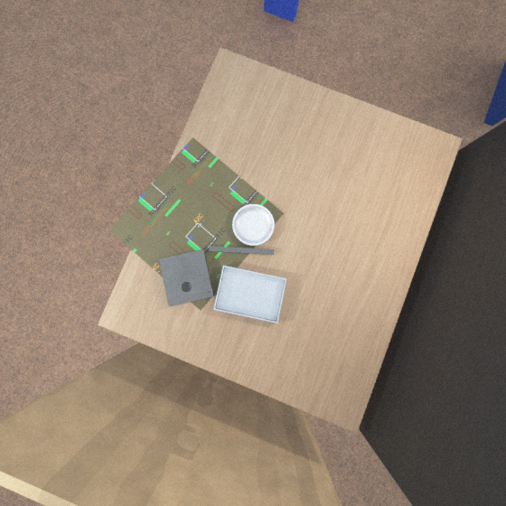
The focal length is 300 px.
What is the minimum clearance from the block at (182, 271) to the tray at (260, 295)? about 8 mm
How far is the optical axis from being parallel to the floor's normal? about 5°
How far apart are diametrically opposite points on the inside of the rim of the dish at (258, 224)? about 107 mm
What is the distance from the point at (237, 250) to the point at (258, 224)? about 97 mm
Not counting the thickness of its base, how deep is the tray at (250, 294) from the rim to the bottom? about 21 mm
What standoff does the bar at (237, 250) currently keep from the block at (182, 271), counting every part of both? about 12 mm
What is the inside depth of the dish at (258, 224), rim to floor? about 15 mm
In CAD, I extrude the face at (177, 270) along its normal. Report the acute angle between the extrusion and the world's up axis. about 0°
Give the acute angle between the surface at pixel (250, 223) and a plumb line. about 90°
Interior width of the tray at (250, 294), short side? about 115 mm
